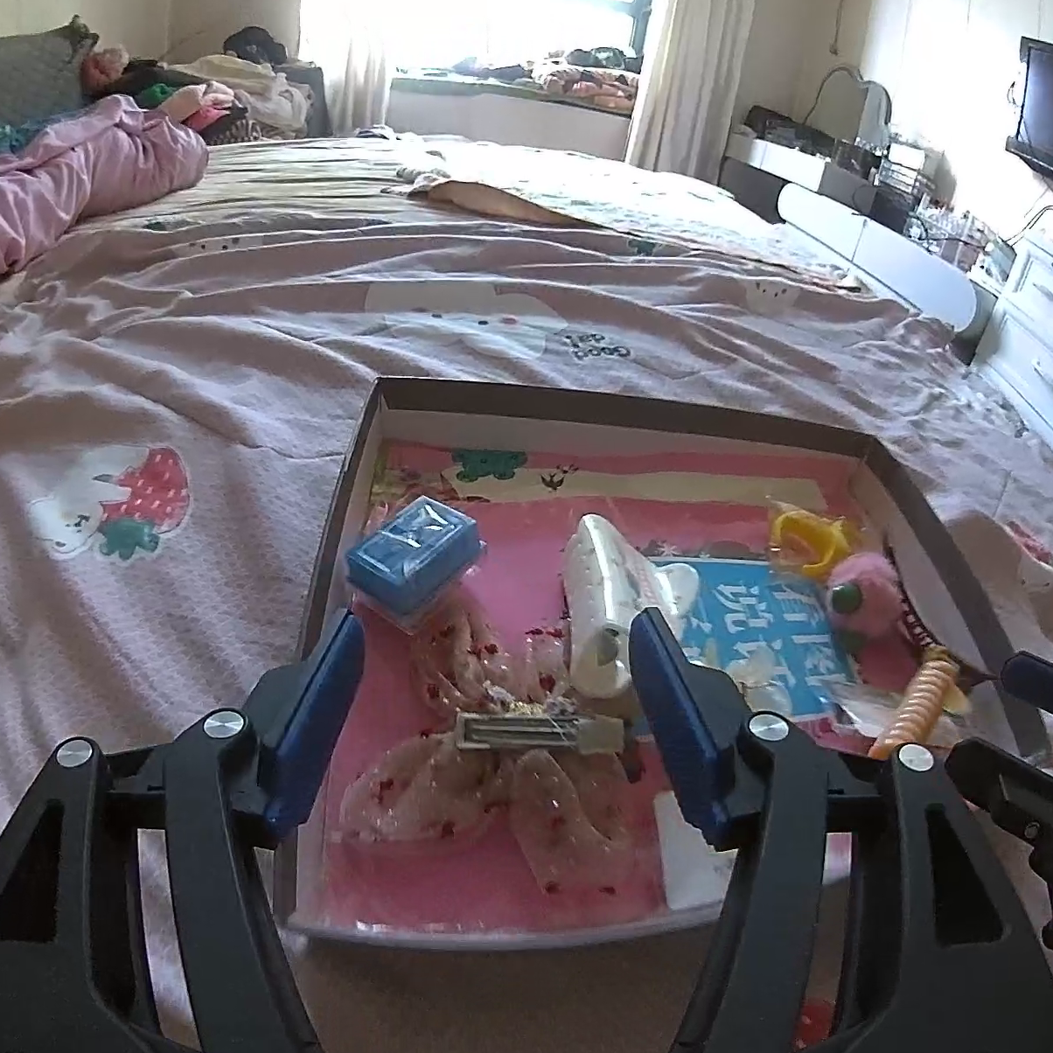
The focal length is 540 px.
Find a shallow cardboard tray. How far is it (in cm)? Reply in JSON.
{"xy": [923, 528], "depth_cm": 23.1}
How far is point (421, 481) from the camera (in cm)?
24.9
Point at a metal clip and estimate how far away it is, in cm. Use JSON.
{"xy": [539, 734], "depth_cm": 13.8}
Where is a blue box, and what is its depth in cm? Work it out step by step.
Pixel: (414, 563)
Opposite edges: (369, 601), (458, 511)
Span in the image = √((458 - 369)² + (601 - 511)²) = 127 px
Actual span ≈ 4.5 cm
Depth = focal length · actual span / span in the image = 540 · 4.5 / 127 = 19.1 cm
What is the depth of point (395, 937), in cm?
8.7
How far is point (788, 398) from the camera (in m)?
0.349
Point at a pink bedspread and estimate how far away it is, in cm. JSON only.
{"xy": [145, 353], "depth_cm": 30.4}
